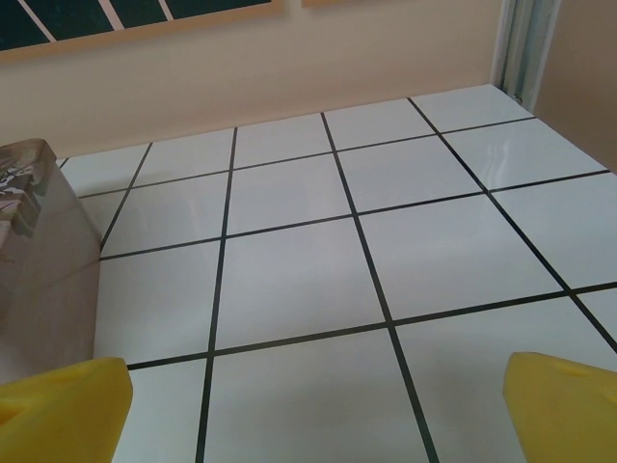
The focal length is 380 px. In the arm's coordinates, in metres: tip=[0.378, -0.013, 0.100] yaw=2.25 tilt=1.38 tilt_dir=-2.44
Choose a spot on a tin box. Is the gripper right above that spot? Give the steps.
Tin box: pixel (39, 260)
Where the gripper would land: below the picture
Offset right in the picture ≈ -0.148 m
Offset up in the picture ≈ 0.097 m
Picture right, in the arm's axes = (cos(yaw), sin(yaw)) = (cos(2.25), sin(2.25)) = (-0.628, 0.778)
Picture up, in the arm's axes = (-sin(yaw), cos(yaw)) = (-0.778, -0.628)
Move = offset right × picture right + offset up × picture up = -0.148 × (-0.628, 0.778) + 0.097 × (-0.778, -0.628) = (0.017, -0.176) m
Goal = tip + move = (0.378, -0.013) + (0.017, -0.176) = (0.395, -0.189) m
Length of the move = √(0.017² + (-0.176)²) = 0.177 m
Lined up (within 0.02 m)? 0.177 ≥ 0.02, so no
